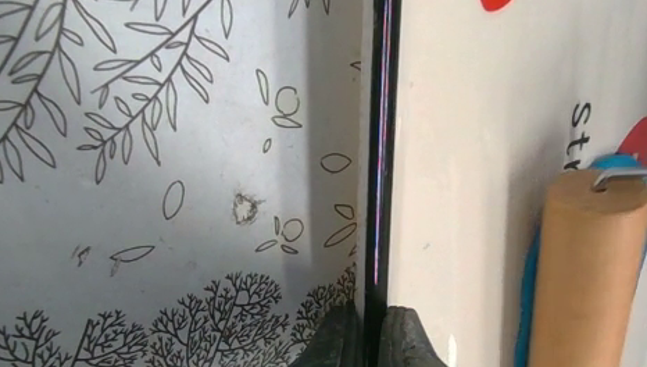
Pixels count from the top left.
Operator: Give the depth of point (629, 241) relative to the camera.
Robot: approx. 6.7 in
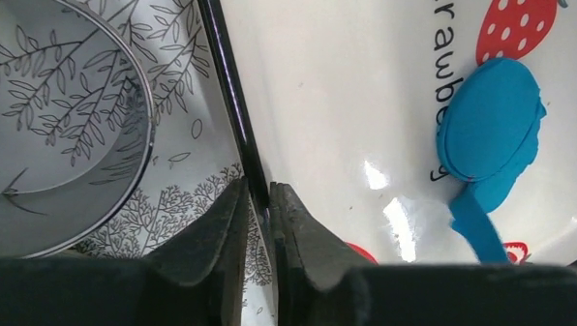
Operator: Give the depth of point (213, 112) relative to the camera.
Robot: approx. 5.9 in
